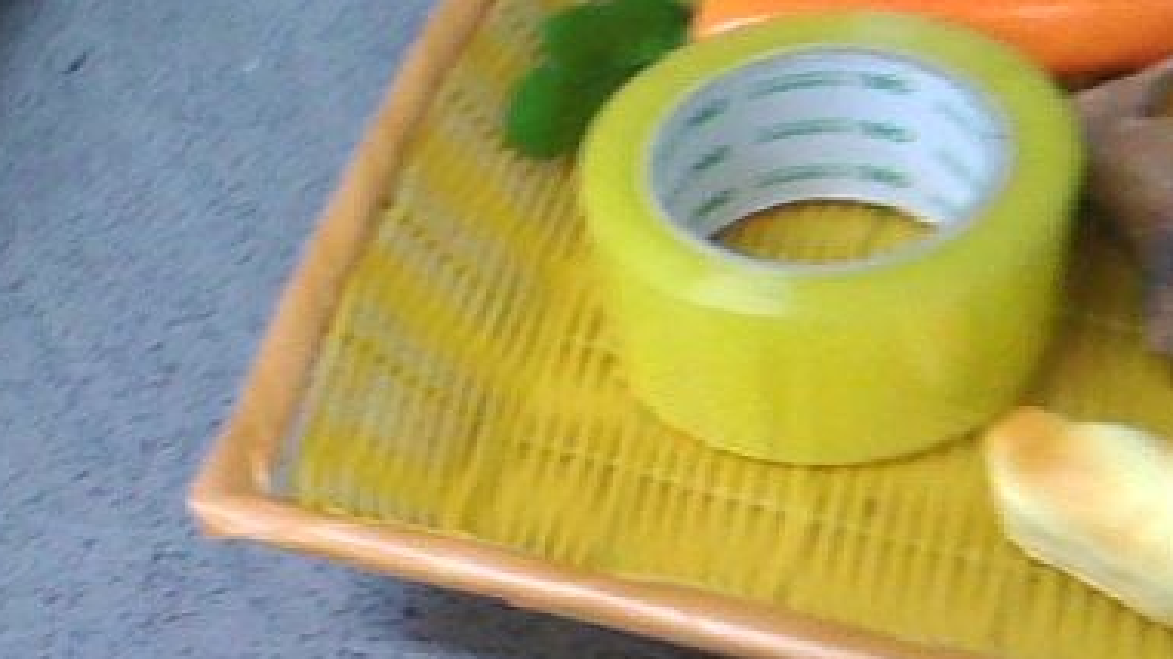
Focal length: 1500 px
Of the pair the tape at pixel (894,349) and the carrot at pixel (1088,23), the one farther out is the carrot.
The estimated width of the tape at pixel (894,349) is 4.0 inches.
